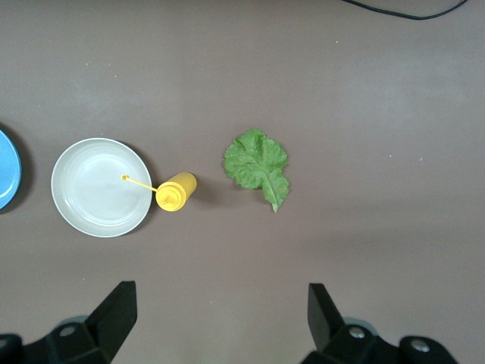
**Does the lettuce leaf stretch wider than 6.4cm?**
yes

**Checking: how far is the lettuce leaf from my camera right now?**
57.4cm

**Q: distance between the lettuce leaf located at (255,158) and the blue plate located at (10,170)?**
48.2cm

